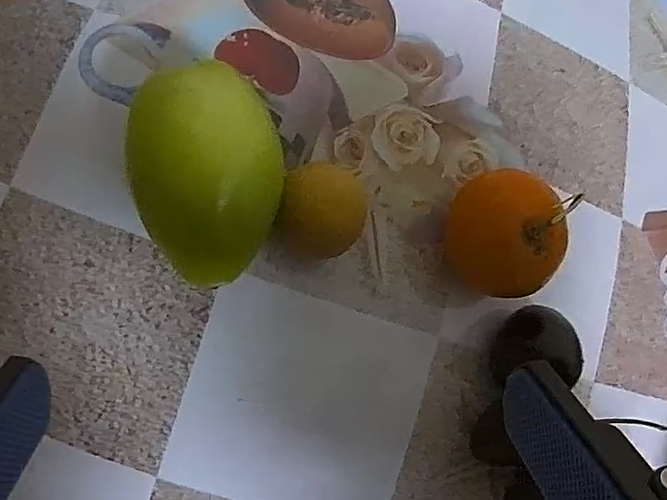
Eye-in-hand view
Query: If I tell you to grab whichever is farther right in the image, which do you take, the small yellow fruit near 319,222 or the green mango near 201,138? Return JSON.
Result: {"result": "the small yellow fruit"}
Query: If a sideways scanning beam hits the green mango after the small yellow fruit near 319,222, is it travelling toward the right or left? Return JSON.
Result: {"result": "left"}
